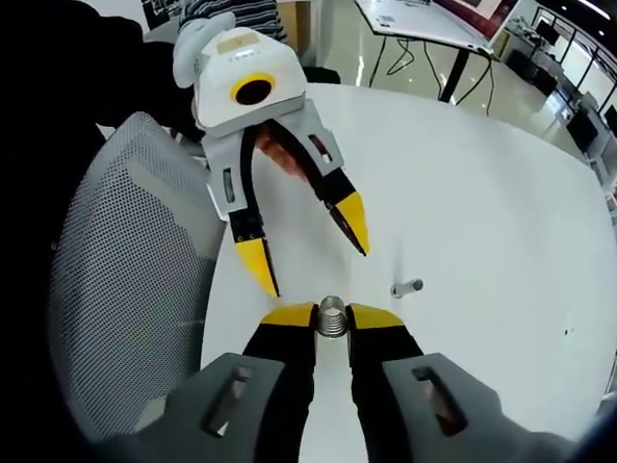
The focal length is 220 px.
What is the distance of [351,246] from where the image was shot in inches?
9.79

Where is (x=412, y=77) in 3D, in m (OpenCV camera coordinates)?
(0.937, -1.406, 1.491)

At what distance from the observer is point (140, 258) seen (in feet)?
0.59

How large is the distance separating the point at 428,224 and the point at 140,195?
0.34 m

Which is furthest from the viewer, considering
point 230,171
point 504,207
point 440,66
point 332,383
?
point 440,66

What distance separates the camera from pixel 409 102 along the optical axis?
0.35 m

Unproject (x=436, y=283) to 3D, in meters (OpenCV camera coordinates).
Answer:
(0.148, 0.064, 0.223)

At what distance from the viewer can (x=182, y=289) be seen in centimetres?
22.6

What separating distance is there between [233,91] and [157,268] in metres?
0.20

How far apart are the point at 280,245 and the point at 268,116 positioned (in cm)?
15.1

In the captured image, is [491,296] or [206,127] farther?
[491,296]

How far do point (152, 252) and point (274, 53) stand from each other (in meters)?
0.22

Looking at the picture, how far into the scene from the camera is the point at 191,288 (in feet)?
0.78

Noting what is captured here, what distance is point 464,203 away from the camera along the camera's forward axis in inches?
10.34

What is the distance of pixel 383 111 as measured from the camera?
343 millimetres

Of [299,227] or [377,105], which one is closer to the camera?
[299,227]

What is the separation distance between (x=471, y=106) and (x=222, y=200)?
211.9 cm

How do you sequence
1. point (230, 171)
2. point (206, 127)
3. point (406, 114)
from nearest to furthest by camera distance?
point (206, 127) < point (230, 171) < point (406, 114)

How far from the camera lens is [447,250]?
9.37 inches

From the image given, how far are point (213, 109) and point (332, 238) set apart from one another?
0.19 m

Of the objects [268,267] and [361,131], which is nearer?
[268,267]

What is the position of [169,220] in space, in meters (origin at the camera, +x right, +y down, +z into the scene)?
(-0.155, -0.010, 0.209)

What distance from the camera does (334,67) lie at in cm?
159.6
